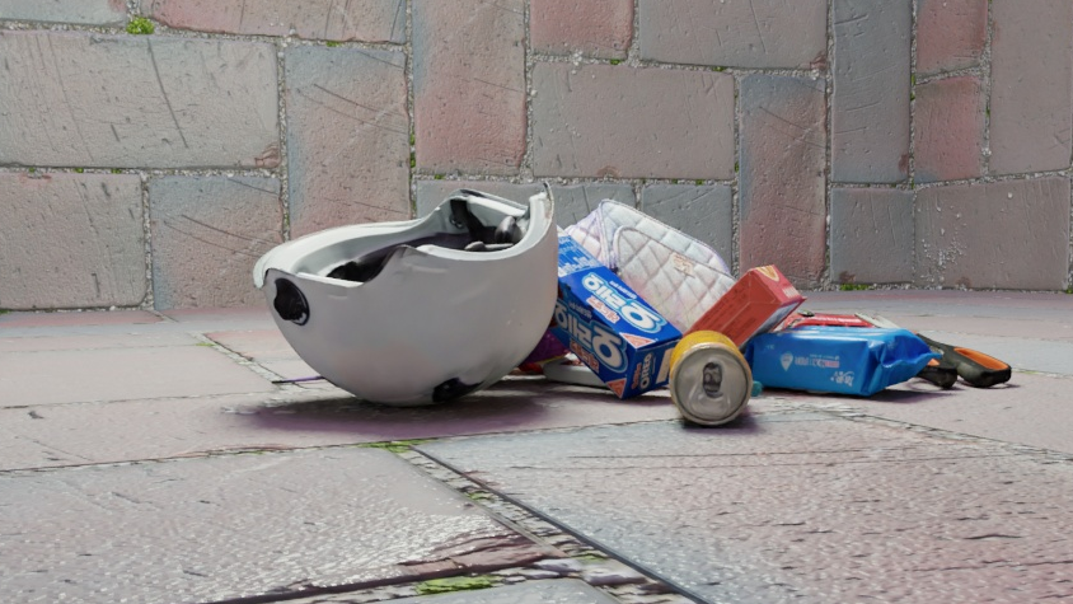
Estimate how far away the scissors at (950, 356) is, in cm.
110.9
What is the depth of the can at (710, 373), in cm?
86.3
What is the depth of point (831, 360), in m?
0.974
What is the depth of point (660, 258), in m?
1.099
